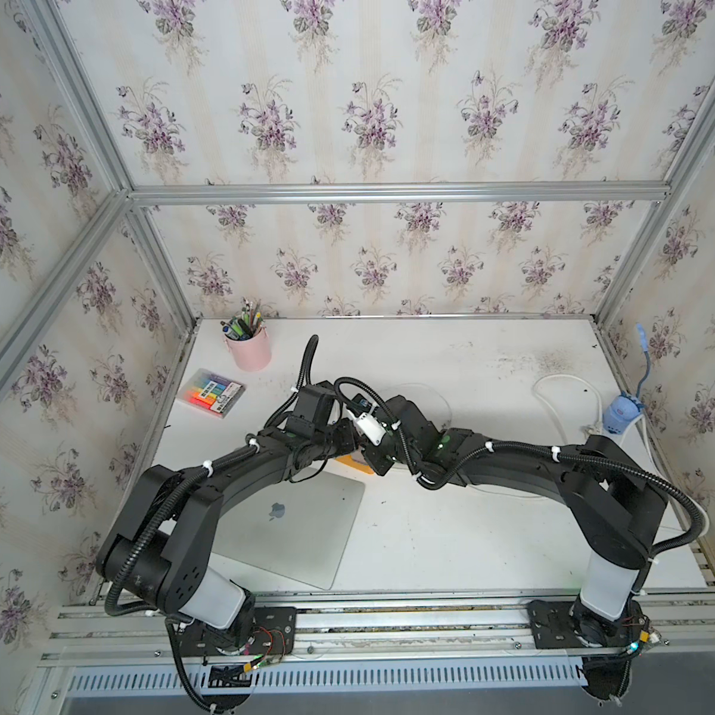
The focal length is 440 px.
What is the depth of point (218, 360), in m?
1.11
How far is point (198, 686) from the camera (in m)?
0.69
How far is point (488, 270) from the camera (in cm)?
116.0
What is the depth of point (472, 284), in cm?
119.4
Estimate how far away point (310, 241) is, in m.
1.08
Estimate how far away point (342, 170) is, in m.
0.95
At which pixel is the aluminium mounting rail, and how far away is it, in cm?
(709, 619), 76.7 cm
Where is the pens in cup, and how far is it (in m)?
(242, 328), 1.025 m
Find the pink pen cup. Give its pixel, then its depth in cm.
(254, 354), 106.2 cm
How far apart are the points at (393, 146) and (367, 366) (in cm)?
51.0
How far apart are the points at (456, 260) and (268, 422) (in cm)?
67.5
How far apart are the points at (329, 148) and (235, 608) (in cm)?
86.2
